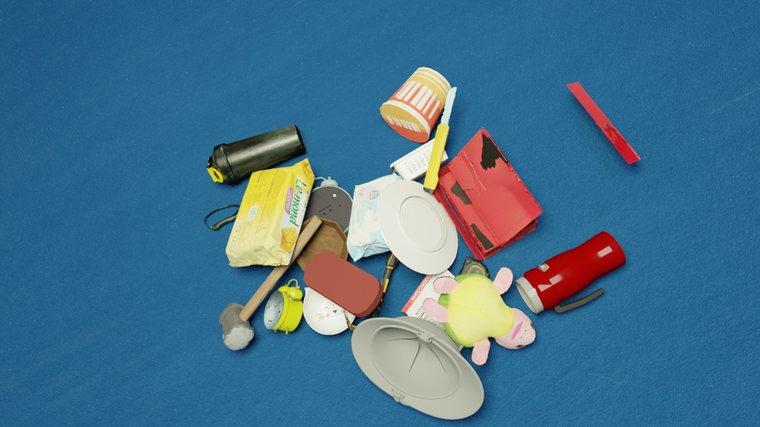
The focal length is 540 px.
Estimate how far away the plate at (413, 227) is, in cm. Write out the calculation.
Edge pixels: (390, 183), (441, 272)
True size parallel to the image plane ~ 20.8 cm
Apparent size = sqrt((441 - 390)**2 + (272 - 183)**2) = 103 px
Depth = focal length * true size / apparent size = 540 * 20.8 / 103 = 109.0 cm
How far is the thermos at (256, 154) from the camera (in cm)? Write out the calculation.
Edge pixels: (207, 170), (304, 143)
True size parallel to the image plane ~ 22.9 cm
Apparent size = sqrt((304 - 207)**2 + (170 - 143)**2) = 101 px
Depth = focal length * true size / apparent size = 540 * 22.9 / 101 = 122.4 cm
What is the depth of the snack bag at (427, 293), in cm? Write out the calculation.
Edge pixels: (448, 270), (426, 320)
True size parallel to the image plane ~ 11.2 cm
Apparent size = sqrt((448 - 426)**2 + (320 - 270)**2) = 55 px
Depth = focal length * true size / apparent size = 540 * 11.2 / 55 = 110.0 cm
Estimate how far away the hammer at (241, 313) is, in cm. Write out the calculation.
Edge pixels: (313, 216), (232, 350)
True size parallel to the image plane ~ 32.6 cm
Apparent size = sqrt((313 - 232)**2 + (350 - 216)**2) = 157 px
Depth = focal length * true size / apparent size = 540 * 32.6 / 157 = 112.1 cm
